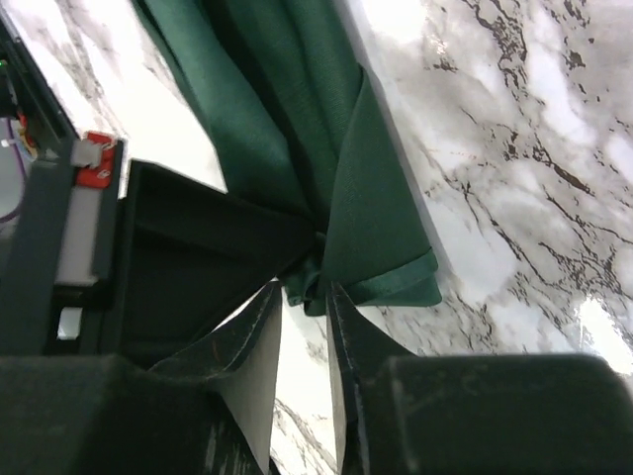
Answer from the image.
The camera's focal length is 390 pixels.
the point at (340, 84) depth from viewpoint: 13.8 cm
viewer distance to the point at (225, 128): 15.2 cm
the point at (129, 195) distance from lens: 12.2 cm
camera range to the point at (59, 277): 9.4 cm
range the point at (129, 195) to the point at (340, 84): 8.1 cm
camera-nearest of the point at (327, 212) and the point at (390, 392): the point at (390, 392)
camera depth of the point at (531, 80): 11.1 cm
